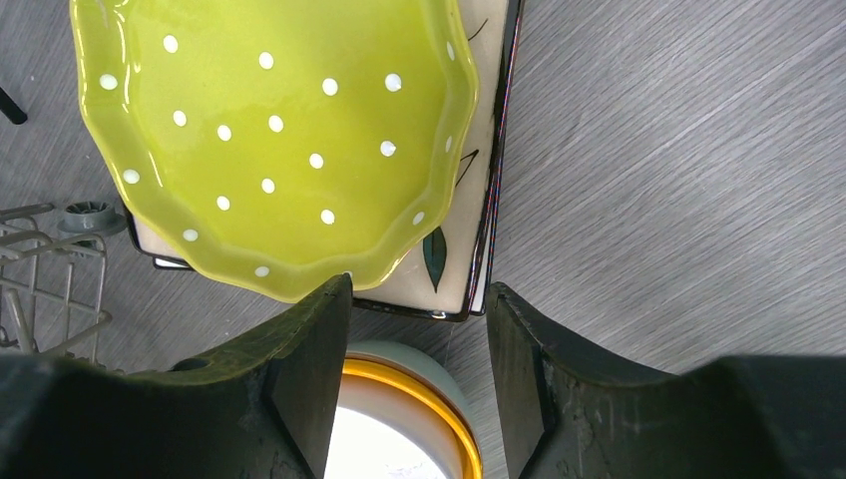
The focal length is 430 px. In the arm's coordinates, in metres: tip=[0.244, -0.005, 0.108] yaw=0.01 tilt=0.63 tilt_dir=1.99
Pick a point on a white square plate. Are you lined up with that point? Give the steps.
White square plate: at (461, 261)
Going straight down, the gripper lands at: (457, 234)
Error right in the picture ~ 0.002 m
Error up in the picture ~ -0.014 m
Picture right, in the arm's axes = (cos(yaw), sin(yaw)) = (cos(0.01), sin(0.01)) = (1.000, 0.010)
Picture up, in the arm's axes = (-sin(yaw), cos(yaw)) = (-0.010, 1.000)
Move = error right * picture right + error up * picture up = 0.002 * (1.000, 0.010) + (-0.014) * (-0.010, 1.000) = (0.002, -0.014) m
Goal = tip + move = (0.244, -0.005) + (0.002, -0.014) = (0.246, -0.019) m
Distance to move = sqrt(0.002**2 + (-0.014)**2) = 0.014 m
Lined up (within 0.02 m)? 0.014 < 0.02, so yes
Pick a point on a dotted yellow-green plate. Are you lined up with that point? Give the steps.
Dotted yellow-green plate: at (279, 140)
Going straight down, the gripper lands at: (457, 234)
Error right in the picture ~ -0.088 m
Error up in the picture ~ 0.044 m
Picture right, in the arm's axes = (cos(yaw), sin(yaw)) = (cos(0.01), sin(0.01)) = (1.000, 0.010)
Picture up, in the arm's axes = (-sin(yaw), cos(yaw)) = (-0.010, 1.000)
Move = error right * picture right + error up * picture up = -0.088 * (1.000, 0.010) + 0.044 * (-0.010, 1.000) = (-0.088, 0.043) m
Goal = tip + move = (0.244, -0.005) + (-0.088, 0.043) = (0.156, 0.038) m
Distance to move = sqrt((-0.088)**2 + 0.043**2) = 0.098 m
Lined up (within 0.02 m)? 0.098 >= 0.02, so no
